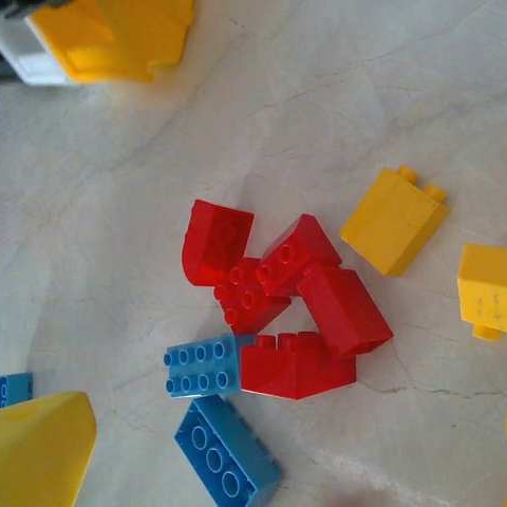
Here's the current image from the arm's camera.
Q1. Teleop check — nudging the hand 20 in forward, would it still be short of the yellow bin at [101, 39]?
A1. no

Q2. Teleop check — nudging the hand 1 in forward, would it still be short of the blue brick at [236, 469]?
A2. yes

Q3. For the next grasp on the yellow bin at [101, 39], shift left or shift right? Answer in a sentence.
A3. The lateral correction needed for the yellow bin at [101, 39] is to the left.

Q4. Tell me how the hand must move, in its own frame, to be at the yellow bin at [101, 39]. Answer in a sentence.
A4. Measured from the fingertips in the gripper's frame, the yellow bin at [101, 39] lies 5.6 in to the left, 3.2 in up and 10.7 in forward.

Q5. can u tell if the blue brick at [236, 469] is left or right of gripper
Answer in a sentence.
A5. The side of the gripper that the blue brick at [236, 469] is on is the left.

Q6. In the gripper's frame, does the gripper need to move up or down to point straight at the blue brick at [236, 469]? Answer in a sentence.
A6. For pointing at the blue brick at [236, 469], the required vertical shift in the gripper frame is down.

